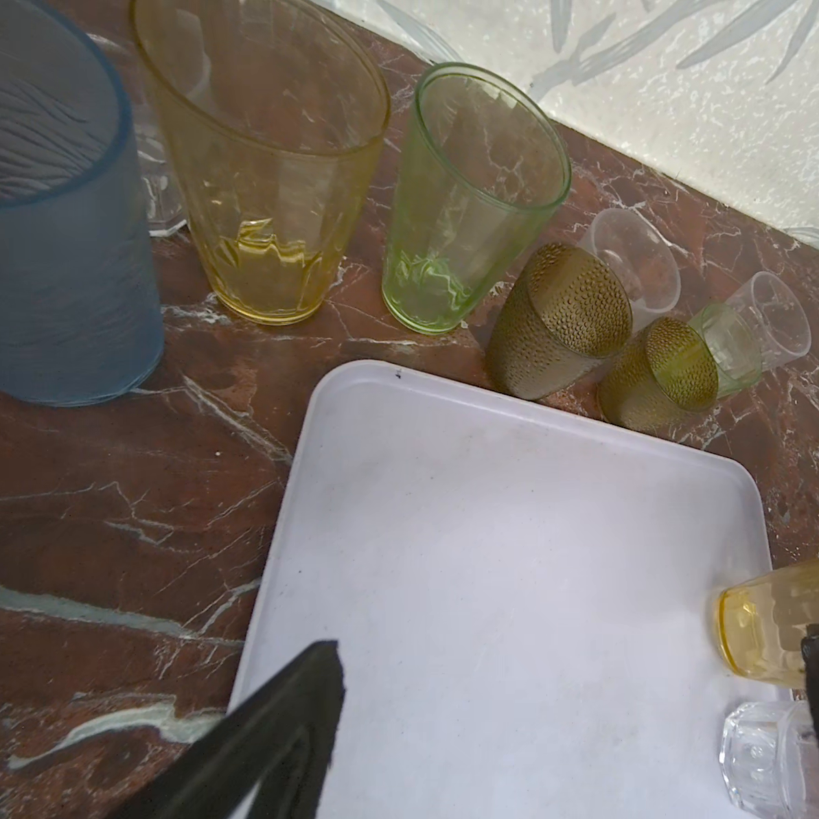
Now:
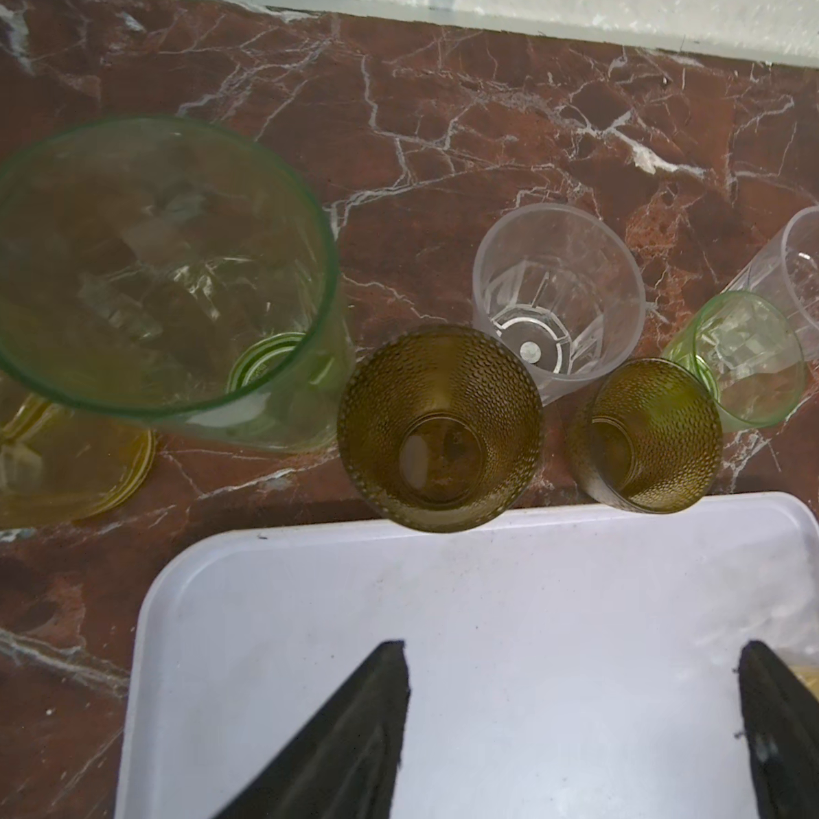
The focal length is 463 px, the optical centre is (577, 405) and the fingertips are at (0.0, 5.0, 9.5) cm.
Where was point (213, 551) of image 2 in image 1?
[359, 375]
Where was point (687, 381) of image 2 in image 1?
[699, 342]
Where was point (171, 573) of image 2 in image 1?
[331, 379]
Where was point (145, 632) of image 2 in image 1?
[310, 416]
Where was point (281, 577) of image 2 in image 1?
[402, 410]
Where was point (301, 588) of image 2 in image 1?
[415, 423]
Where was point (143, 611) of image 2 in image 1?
[311, 400]
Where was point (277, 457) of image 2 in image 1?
[406, 331]
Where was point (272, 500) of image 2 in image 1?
[399, 358]
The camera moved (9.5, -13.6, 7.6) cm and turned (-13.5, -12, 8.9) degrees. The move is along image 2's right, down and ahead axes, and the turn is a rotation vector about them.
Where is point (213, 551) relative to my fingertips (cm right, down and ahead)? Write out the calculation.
In image 1: (359, 375)
Lens distortion: small
Without the rotation = (359, 375) rotated by (13.5, 12, -8.9) degrees = (453, 294)
Disparity in y = 294 - 551 = -257 px
Pixels from centre = 294 - 405 = -111 px
Depth = (focal length × move down - pixels from centre × move ahead) / disparity = (463 × (-13.6) - (-111) × 7.6) / (-257) = (-6296.8 - (-843.6)) / (-257) = -5453.2 / (-257) = 21.2 cm
Right of the camera ≈ -16.7 cm
Down from the camera ≈ 6.3 cm
From the fingertips = (right, down, depth) - fingertips = (-16.7, 6.3, 21.2) - (0.0, 5.0, 9.5) = (-16.7, 1.3, 11.7) cm
Between the fingers? no
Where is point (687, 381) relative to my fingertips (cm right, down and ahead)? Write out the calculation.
In image 1: (699, 342)
Lens distortion: small
Without the rotation = (699, 342) rotated by (13.5, 12, -8.9) degrees = (801, 184)
Disparity in y = 184 - 381 = -197 px
Pixels from centre = 184 - 405 = -221 px
Depth = (focal length × move down - pixels from centre × move ahead) / disparity = (463 × (-13.6) - (-221) × 7.6) / (-197) = (-6296.8 - (-1679.6)) / (-197) = -4617.2 / (-197) = 23.4 cm
Right of the camera = (x - centre x) × depth / focal length = (687 - 577) × 23.4 / 463 = 5.6 cm
Down from the camera = (y - centre y) × depth / focal length = (381 - 405) × 23.4 / 463 = -1.2 cm
From the fingertips = (right, down, depth) - fingertips = (5.6, -1.2, 23.4) - (0.0, 5.0, 9.5) = (5.6, -6.2, 13.9) cm
Between the fingers? no
